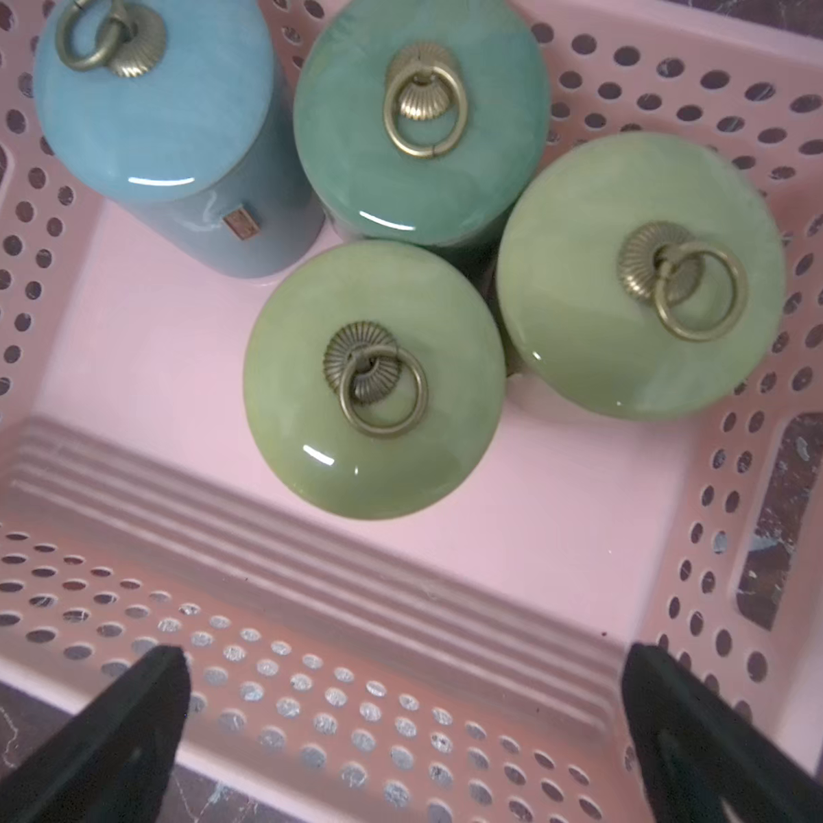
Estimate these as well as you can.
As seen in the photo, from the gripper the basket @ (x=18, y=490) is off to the left.
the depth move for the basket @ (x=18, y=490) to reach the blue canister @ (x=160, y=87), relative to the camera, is closer
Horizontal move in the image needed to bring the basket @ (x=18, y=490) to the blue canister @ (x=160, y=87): right.
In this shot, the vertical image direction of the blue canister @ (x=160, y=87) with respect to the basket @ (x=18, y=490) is up.
